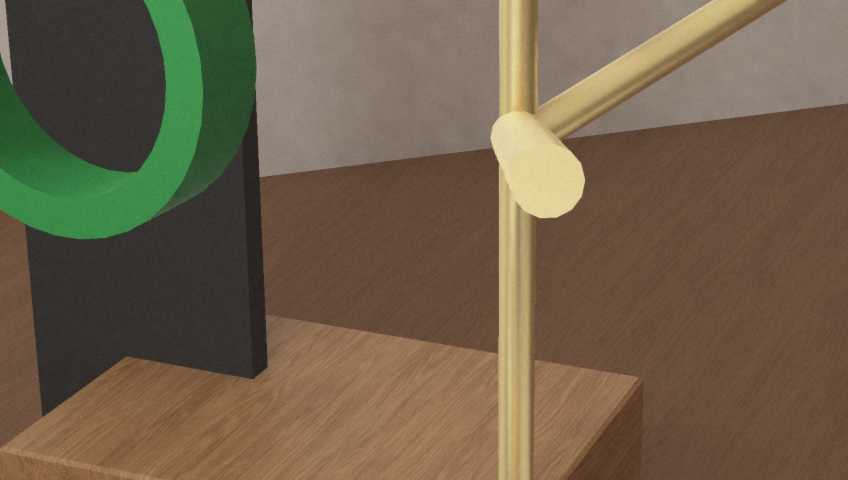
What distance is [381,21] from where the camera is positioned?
3.384 meters

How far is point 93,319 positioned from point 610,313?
0.962 metres

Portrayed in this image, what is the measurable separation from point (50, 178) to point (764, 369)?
86.39 inches

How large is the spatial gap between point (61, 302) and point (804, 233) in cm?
142.2

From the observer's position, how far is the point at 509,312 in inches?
17.97

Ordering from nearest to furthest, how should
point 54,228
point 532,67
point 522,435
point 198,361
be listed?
point 532,67 → point 522,435 → point 54,228 → point 198,361

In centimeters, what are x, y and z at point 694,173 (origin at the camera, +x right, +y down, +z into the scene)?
(46.7, -11.5, 339.8)

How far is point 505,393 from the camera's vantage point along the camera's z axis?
0.465 meters

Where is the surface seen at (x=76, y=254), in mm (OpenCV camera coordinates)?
(-366, 15, 2076)

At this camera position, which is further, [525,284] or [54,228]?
[54,228]

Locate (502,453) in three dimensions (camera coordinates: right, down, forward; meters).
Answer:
(0.019, 0.051, 0.471)

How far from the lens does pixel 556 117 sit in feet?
1.457

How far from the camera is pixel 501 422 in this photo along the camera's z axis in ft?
1.537

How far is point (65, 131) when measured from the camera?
6.652 feet

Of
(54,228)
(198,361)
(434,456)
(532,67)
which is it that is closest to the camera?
(532,67)

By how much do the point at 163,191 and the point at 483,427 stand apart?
144.1cm

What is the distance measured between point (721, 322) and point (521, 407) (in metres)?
2.367

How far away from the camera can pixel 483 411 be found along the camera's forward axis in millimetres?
1961

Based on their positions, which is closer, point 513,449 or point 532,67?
point 532,67

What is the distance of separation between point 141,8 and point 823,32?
2041mm

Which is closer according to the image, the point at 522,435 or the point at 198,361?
the point at 522,435

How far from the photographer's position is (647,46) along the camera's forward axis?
45.4 centimetres

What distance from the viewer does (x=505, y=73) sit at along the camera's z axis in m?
0.437
